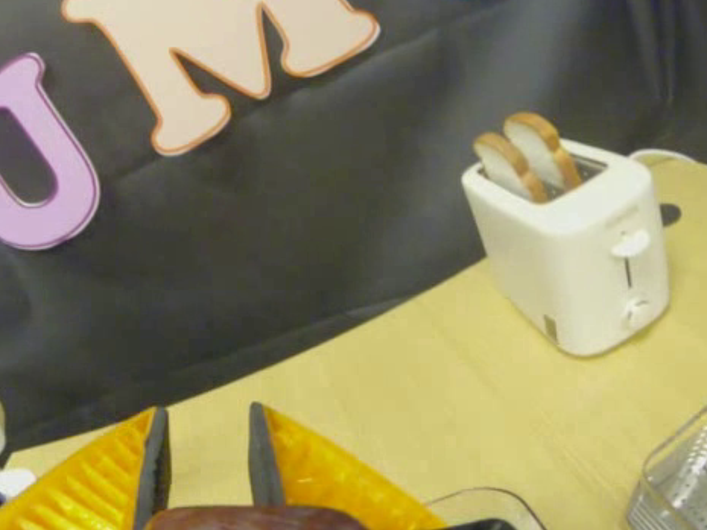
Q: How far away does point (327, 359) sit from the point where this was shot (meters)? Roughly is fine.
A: approx. 0.65 m
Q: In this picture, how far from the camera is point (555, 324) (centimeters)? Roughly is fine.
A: approx. 46 cm
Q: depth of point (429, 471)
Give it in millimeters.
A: approx. 417 mm
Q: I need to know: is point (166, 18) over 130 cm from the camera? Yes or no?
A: no
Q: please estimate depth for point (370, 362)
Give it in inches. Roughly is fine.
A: approx. 24 in
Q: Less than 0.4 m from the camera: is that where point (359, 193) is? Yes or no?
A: no
